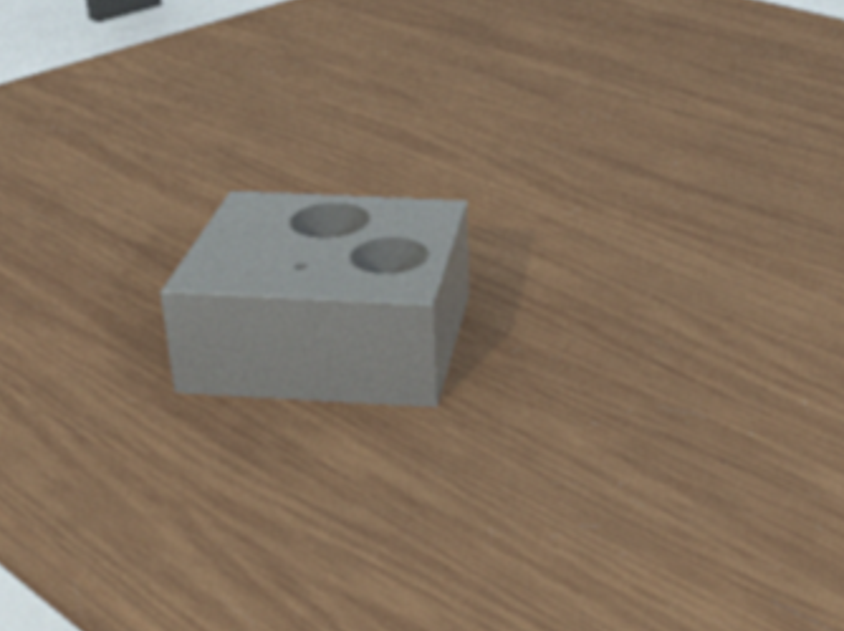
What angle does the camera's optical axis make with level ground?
~30 degrees
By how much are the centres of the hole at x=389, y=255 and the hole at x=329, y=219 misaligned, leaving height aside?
~1.7 inches
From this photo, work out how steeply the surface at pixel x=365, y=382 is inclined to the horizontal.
~90 degrees
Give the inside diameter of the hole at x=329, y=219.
~1.4 inches
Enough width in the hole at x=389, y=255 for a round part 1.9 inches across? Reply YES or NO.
NO
